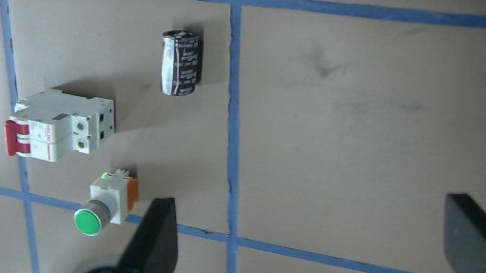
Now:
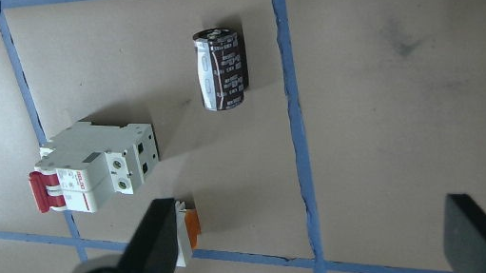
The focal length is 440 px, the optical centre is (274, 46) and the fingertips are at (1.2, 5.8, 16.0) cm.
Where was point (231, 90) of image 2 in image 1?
[185, 81]
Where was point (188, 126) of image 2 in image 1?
[145, 106]
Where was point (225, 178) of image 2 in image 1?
[167, 155]
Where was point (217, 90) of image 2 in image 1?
[174, 79]
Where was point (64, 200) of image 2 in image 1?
[30, 148]
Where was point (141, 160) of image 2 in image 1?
[100, 127]
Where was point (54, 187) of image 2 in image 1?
[24, 136]
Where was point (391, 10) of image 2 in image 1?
[318, 41]
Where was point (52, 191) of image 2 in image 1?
[21, 139]
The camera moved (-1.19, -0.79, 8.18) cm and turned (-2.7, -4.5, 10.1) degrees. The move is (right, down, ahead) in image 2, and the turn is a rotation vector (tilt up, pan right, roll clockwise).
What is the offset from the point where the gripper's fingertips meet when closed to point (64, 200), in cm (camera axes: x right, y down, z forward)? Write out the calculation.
Match in image 1: (30, 148)
Lens distortion: small
Corrected for the turn = (30, 148) rotated by (2.7, 4.5, -10.1) degrees = (94, 159)
Disparity in y = 159 − 200 = -41 px
Pixels from centre = 159 − 46 = 113 px
Depth = (focal length × move down − pixels from centre × move ahead) ÷ disparity = (440 × (-0.79) − 113 × 8.18) ÷ (-41) = (-347.6 − 924.34) ÷ (-41) = -1271.94 ÷ (-41) = 31.0 cm
Right of the camera = (x − centre x) × depth ÷ focal length = (64 − 274) × 31.0 ÷ 440 = -14.8 cm
Down from the camera = (y − centre y) × depth ÷ focal length = (200 − 46) × 31.0 ÷ 440 = 10.8 cm
From the fingertips = (right, down, depth) − fingertips = (-14.8, 10.8, 31.0) − (1.2, 5.8, 16.0) = (-16.0, 5.0, 15.0) cm
Would closing now pinch that exact spot? no
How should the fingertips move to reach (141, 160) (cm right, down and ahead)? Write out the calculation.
Match in image 1: (100, 127)
Lens distortion: small
Corrected for the turn = (100, 127) rotated by (2.7, 4.5, -10.1) degrees = (154, 129)
Disparity in y = 129 − 160 = -31 px
Pixels from centre = 129 − 46 = 83 px
Depth = (focal length × move down − pixels from centre × move ahead) ÷ disparity = (440 × (-0.79) − 83 × 8.18) ÷ (-31) = (-347.6 − 678.94) ÷ (-31) = -1026.54 ÷ (-31) = 33.1 cm
Right of the camera = (x − centre x) × depth ÷ focal length = (141 − 274) × 33.1 ÷ 440 = -10.0 cm
Down from the camera = (y − centre y) × depth ÷ focal length = (160 − 46) × 33.1 ÷ 440 = 8.6 cm
From the fingertips = (right, down, depth) − fingertips = (-10.0, 8.6, 33.1) − (1.2, 5.8, 16.0) = (-11.2, 2.8, 17.1) cm
Would closing now pinch that exact spot? no
